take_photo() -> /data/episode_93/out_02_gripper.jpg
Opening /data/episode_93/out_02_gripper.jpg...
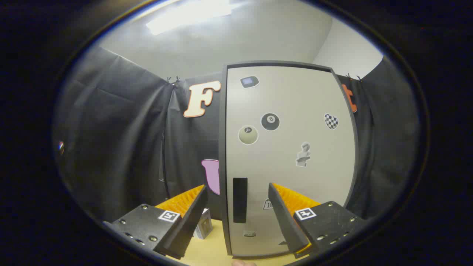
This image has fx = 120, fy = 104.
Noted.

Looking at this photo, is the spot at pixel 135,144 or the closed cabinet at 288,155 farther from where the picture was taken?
the spot at pixel 135,144

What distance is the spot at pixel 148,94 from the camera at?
660 mm

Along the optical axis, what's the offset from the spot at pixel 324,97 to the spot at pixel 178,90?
616 mm

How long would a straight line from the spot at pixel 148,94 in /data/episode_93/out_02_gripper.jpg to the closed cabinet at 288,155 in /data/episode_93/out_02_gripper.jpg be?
982 mm

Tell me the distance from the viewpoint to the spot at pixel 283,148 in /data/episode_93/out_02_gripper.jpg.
250 mm

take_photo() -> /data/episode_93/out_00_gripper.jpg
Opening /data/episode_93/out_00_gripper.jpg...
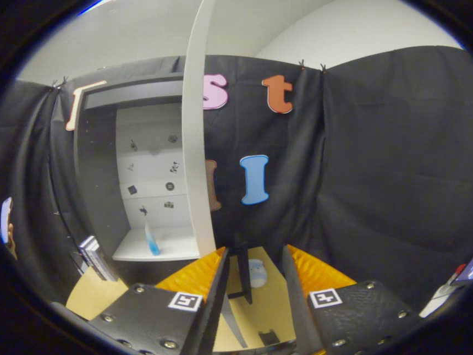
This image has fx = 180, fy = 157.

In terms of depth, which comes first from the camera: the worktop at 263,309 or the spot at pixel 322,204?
the worktop at 263,309

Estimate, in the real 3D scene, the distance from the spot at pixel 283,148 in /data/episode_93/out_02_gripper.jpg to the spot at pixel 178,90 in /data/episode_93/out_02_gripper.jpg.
1005 mm

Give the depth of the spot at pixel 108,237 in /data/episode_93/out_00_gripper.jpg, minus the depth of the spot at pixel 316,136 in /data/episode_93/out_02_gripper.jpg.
242 mm

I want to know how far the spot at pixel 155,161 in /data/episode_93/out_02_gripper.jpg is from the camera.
742 mm

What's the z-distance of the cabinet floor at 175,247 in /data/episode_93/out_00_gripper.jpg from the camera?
568 mm

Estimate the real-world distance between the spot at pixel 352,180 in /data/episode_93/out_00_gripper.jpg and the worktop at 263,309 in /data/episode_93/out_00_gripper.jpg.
841 mm

